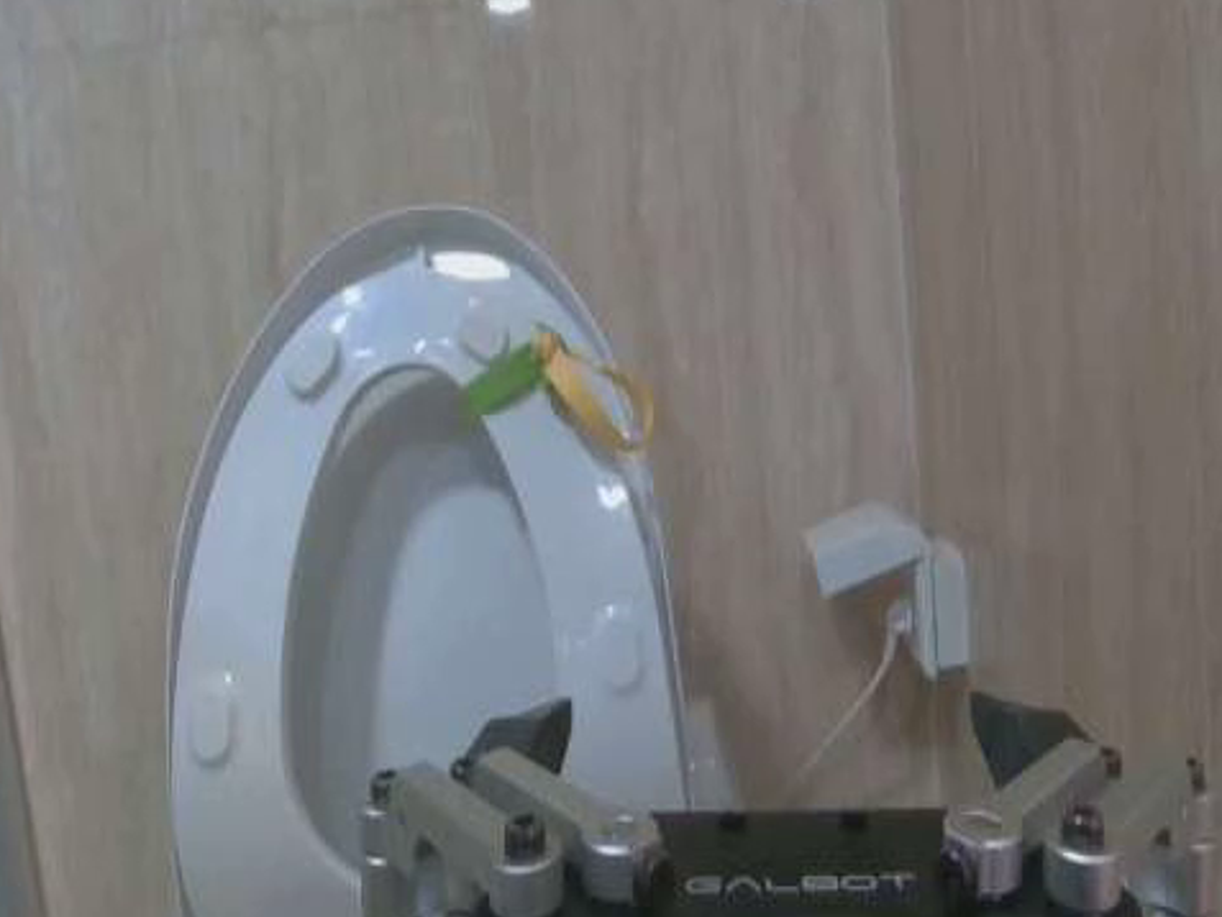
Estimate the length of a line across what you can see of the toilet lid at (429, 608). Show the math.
Physical span ≈ 36.5 cm
Edges: (173, 638), (664, 581)
Span in pixels = √((664 − 173)² + (638 − 581)²) = 494 px
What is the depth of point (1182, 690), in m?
0.484
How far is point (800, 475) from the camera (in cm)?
99.5
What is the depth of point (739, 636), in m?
1.002
